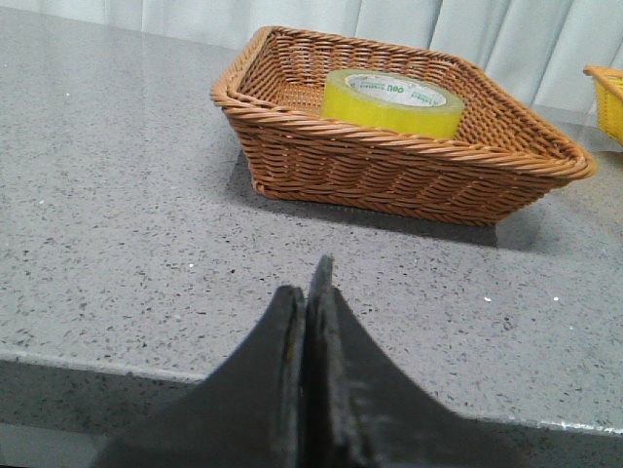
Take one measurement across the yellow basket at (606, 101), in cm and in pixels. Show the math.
Physical size ≈ 8.6 cm
Edges: (603, 67), (603, 131)
Size in the image = 131 - 67 = 64 px
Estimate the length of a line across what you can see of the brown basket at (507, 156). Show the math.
Physical size ≈ 23.1 cm
Edges: (215, 103), (592, 159)
Size in the image = √((592 - 215)² + (159 - 103)²) = 381 px
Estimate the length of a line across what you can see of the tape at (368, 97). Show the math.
Physical size ≈ 10.3 cm
Edges: (325, 89), (461, 114)
Size in the image = √((461 - 325)² + (114 - 89)²) = 138 px
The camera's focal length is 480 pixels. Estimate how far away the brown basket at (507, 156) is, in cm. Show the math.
Distance = focal length · physical size / size in the image = 480 · 23.1 / 381 = 29.1 cm
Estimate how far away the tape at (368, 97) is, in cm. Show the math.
Distance = focal length · physical size / size in the image = 480 · 10.3 / 138 = 35.8 cm
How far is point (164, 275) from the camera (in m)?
0.232
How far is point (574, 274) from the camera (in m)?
0.302
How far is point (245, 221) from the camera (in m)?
0.289
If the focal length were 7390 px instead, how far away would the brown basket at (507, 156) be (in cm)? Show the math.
Distance = focal length · physical size / size in the image = 7390 · 23.1 / 381 = 448.1 cm
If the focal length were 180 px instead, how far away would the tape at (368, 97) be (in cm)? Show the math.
Distance = focal length · physical size / size in the image = 180 · 10.3 / 138 = 13.4 cm
